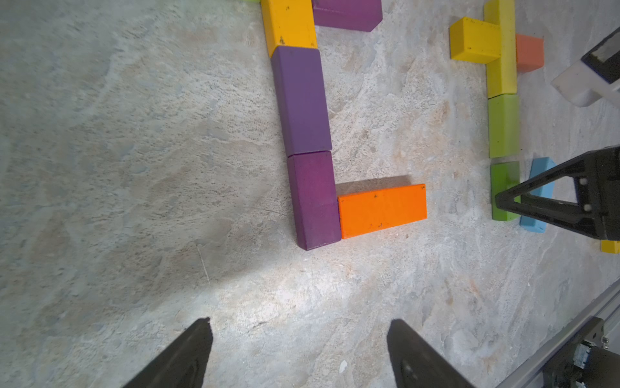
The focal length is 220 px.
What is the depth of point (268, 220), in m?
0.142
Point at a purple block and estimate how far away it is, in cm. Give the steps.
Pixel: (311, 167)
Endpoints: (292, 203), (337, 197)
Apparent span = √((337 - 292)² + (203 - 197)²) = 45 px
Physical span ≈ 3.0 cm
Depth = focal length · physical span / apparent span = 220 · 3.0 / 45 = 14.7 cm
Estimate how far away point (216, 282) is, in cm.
13.1
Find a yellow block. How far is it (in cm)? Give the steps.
Pixel: (287, 15)
Endpoints: (264, 28), (313, 21)
Apparent span = √((313 - 264)² + (28 - 21)²) = 49 px
Physical span ≈ 3.0 cm
Depth = focal length · physical span / apparent span = 220 · 3.0 / 49 = 13.5 cm
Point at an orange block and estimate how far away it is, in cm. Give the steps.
Pixel: (379, 209)
Endpoints: (380, 190), (386, 228)
Apparent span = √((386 - 380)² + (228 - 190)²) = 38 px
Physical span ≈ 2.8 cm
Depth = focal length · physical span / apparent span = 220 · 2.8 / 38 = 16.2 cm
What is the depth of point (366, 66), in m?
0.168
